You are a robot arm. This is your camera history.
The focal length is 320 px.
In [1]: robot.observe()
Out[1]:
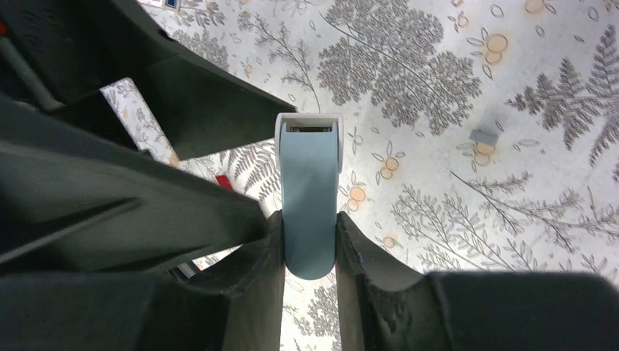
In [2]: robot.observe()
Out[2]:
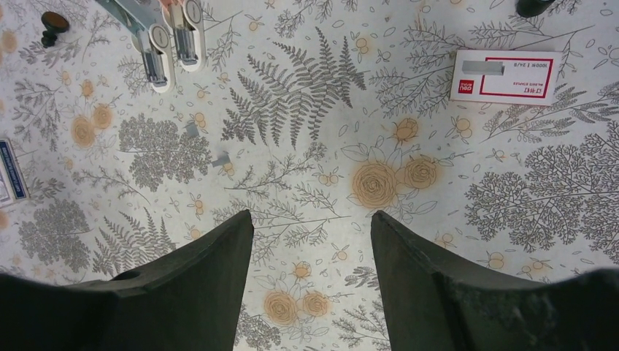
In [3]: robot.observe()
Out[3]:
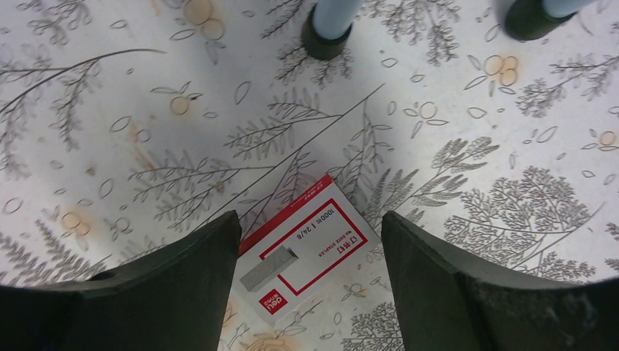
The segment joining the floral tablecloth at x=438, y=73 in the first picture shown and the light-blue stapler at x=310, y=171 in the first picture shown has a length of 133 mm.
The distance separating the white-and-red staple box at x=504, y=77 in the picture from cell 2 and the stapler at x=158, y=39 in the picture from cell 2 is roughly 315 mm.
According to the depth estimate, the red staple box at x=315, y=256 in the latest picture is 155 mm from the camera.
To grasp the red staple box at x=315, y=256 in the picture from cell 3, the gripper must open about 43 mm.
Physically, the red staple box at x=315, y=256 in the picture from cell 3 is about 74 mm in length.
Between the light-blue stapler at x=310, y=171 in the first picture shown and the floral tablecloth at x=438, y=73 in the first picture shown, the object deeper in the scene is the floral tablecloth.
